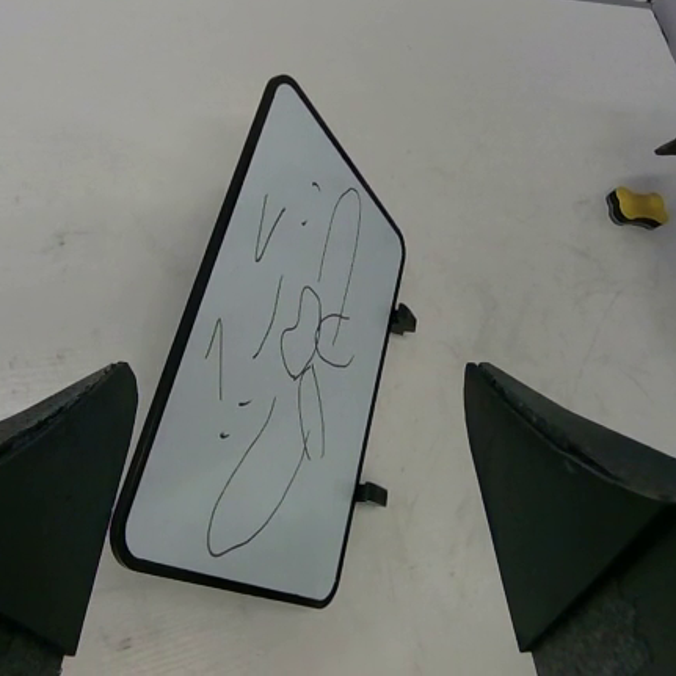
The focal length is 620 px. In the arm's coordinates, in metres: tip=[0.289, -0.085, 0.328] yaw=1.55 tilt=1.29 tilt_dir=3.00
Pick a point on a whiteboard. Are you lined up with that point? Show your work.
Whiteboard: pixel (236, 502)
Going straight down, the gripper lands at: (178, 463)
Gap right in the picture ~ 0.038 m
Gap up in the picture ~ -0.014 m
Picture right, in the arm's axes = (cos(yaw), sin(yaw)) = (cos(1.55), sin(1.55)) = (0.021, 1.000)
Picture up, in the arm's axes = (-sin(yaw), cos(yaw)) = (-1.000, 0.021)
Move = gap right * picture right + gap up * picture up = 0.038 * (0.021, 1.000) + (-0.014) * (-1.000, 0.021) = (0.015, 0.038) m
Target = tip + move = (0.289, -0.085) + (0.015, 0.038) = (0.304, -0.047) m
Length of the move = sqrt(0.015**2 + 0.038**2) = 0.041 m
Lined up (within 0.02 m)? 0.041 >= 0.02, so no
